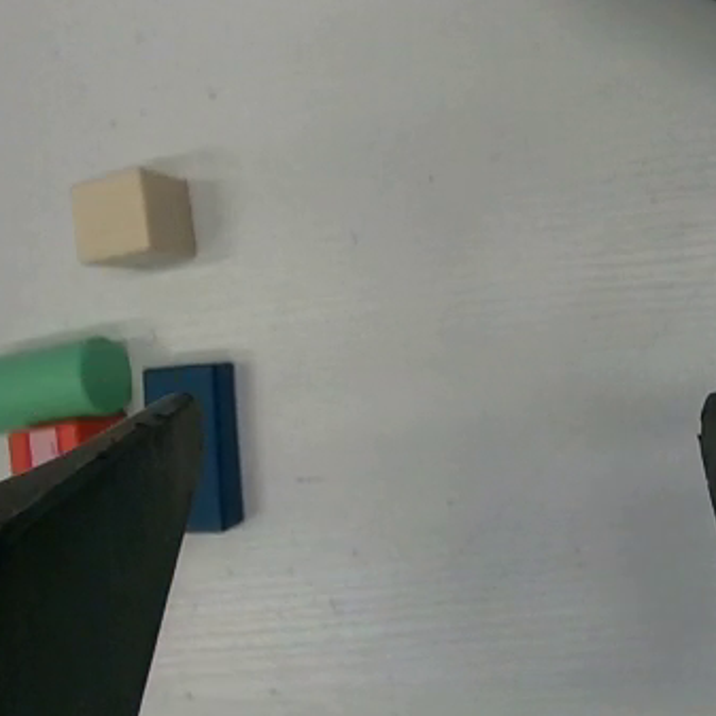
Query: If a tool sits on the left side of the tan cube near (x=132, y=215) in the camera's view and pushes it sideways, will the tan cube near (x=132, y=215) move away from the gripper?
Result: no
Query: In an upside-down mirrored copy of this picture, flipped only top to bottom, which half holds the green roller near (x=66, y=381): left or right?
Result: left
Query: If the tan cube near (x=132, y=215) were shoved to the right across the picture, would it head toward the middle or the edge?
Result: the middle
